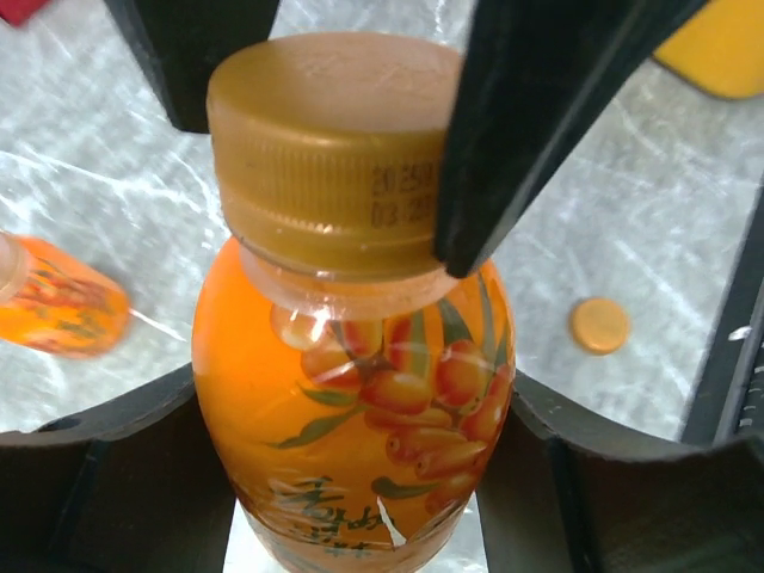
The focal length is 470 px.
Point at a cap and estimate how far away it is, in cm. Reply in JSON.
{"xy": [330, 122], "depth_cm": 4.8}
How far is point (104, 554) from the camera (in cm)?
6.9
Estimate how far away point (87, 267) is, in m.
0.307
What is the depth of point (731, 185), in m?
0.378
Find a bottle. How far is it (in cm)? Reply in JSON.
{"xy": [353, 369], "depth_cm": 6.6}
